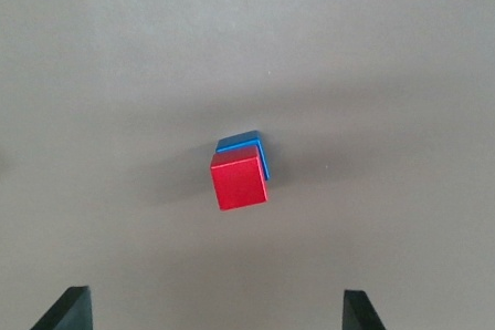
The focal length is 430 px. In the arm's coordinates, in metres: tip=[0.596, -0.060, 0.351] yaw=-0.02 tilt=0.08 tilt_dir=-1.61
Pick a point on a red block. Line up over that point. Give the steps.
Red block: pixel (238, 168)
Going straight down, the gripper lands at: (237, 140)
Gap right in the image ≈ 0.001 m
Gap up in the image ≈ -0.017 m
Image right, in the arm's axes = (cos(yaw), sin(yaw)) = (cos(-0.02), sin(-0.02)) = (1.000, -0.020)
Image up, in the arm's axes = (-sin(yaw), cos(yaw)) = (0.020, 1.000)
Move = gap right × image right + gap up × image up = 0.001 × (1.000, -0.020) + (-0.017) × (0.020, 1.000) = (0.001, -0.017) m
New position = tip + move = (0.596, -0.060) + (0.001, -0.017) = (0.597, -0.077) m
Distance to move = √(0.001² + (-0.017)²) = 0.017 m
Lined up to begin with (within 0.02 m)? 0.017 < 0.02, so yes
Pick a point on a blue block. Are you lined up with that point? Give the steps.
Blue block: pixel (244, 140)
Going straight down, the gripper lands at: (237, 140)
Gap right in the image ≈ 0.009 m
Gap up in the image ≈ 0.000 m
Image right, in the arm's axes = (cos(yaw), sin(yaw)) = (cos(-0.02), sin(-0.02)) = (1.000, -0.020)
Image up, in the arm's axes = (-sin(yaw), cos(yaw)) = (0.020, 1.000)
Move = gap right × image right + gap up × image up = 0.009 × (1.000, -0.020) + 0.000 × (0.020, 1.000) = (0.009, 0.000) m
New position = tip + move = (0.596, -0.060) + (0.009, 0.000) = (0.605, -0.060) m
Distance to move = √(0.009² + 0.000²) = 0.009 m
Lined up (within 0.02 m)? 0.009 < 0.02, so yes
